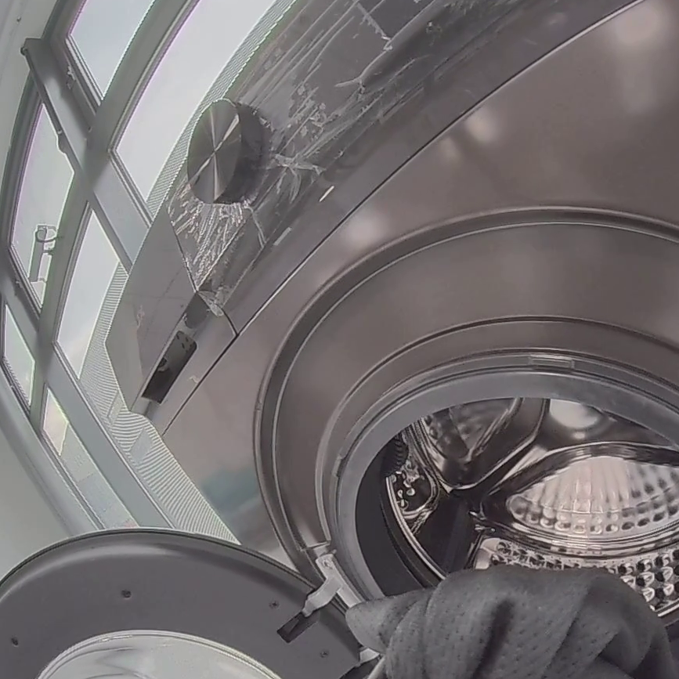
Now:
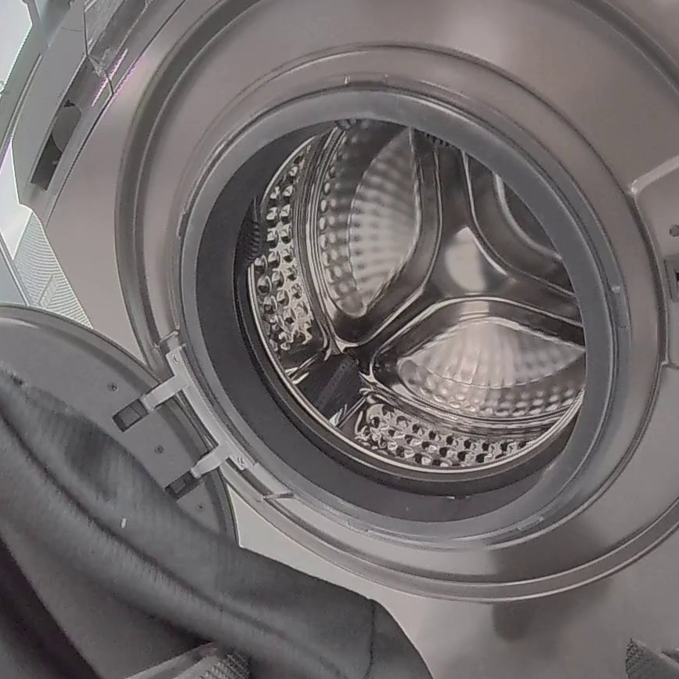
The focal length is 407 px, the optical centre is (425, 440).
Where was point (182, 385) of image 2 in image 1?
[334, 586]
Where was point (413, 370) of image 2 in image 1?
[524, 507]
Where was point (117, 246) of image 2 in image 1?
[257, 470]
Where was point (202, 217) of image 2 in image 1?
[361, 462]
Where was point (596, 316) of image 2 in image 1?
out of view
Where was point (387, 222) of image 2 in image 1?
hidden
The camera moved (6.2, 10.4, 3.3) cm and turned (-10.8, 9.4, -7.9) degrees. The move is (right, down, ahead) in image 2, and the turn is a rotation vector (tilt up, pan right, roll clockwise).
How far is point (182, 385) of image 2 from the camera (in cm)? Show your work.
Match in image 1: (334, 586)
Lens distortion: too large to triangulate
Depth ≈ 33.6 cm
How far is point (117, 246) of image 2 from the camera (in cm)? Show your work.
Match in image 1: (257, 470)
Lens distortion: too large to triangulate
Depth ≈ 26.8 cm
